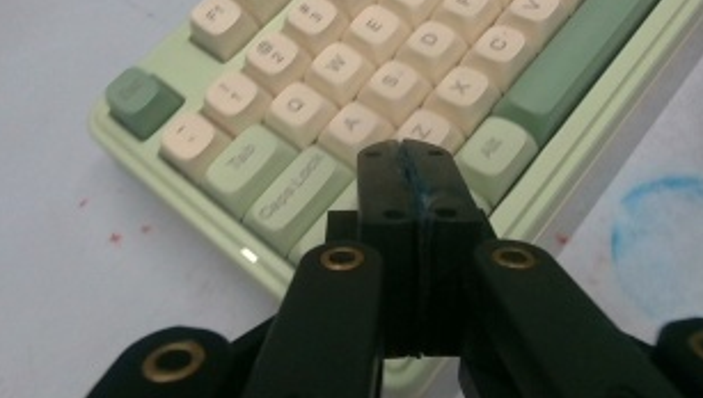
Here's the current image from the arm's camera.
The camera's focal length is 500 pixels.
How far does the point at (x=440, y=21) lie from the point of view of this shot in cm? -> 16.2
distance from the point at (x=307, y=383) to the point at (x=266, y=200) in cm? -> 9.2
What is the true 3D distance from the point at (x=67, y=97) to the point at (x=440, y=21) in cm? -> 16.7
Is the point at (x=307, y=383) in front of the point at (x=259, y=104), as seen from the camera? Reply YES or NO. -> YES
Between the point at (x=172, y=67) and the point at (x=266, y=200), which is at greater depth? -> point at (x=172, y=67)
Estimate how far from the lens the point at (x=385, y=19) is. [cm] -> 16.3
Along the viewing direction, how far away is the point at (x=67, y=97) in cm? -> 22.4
